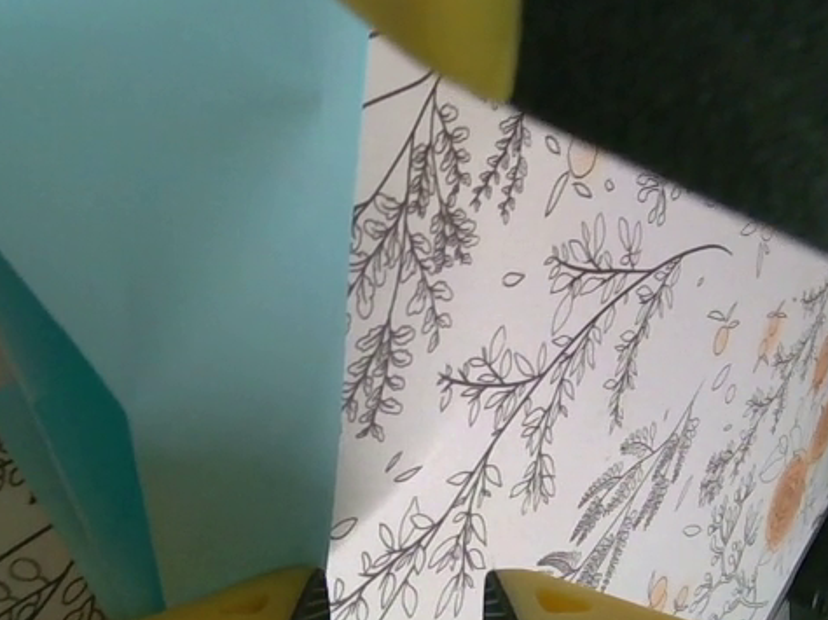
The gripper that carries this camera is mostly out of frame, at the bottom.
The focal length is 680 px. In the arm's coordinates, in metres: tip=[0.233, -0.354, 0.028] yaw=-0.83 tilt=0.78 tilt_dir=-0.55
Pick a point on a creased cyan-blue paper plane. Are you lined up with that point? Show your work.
Creased cyan-blue paper plane: pixel (131, 100)
Where the gripper would land if it went straight down: (342, 561)
Gap right in the image ≈ -0.027 m
Gap up in the image ≈ 0.064 m
Image right, in the arm's axes = (cos(yaw), sin(yaw)) = (cos(-0.83), sin(-0.83)) = (0.675, -0.738)
Image up, in the arm's axes = (-sin(yaw), cos(yaw)) = (0.738, 0.675)
Move = gap right × image right + gap up × image up = -0.027 × (0.675, -0.738) + 0.064 × (0.738, 0.675) = (0.029, 0.063) m
Target = tip + move = (0.233, -0.354) + (0.029, 0.063) = (0.262, -0.291) m
Length of the move = √(0.029² + 0.063²) = 0.069 m
Lined up (within 0.02 m)? 0.069 ≥ 0.02, so no
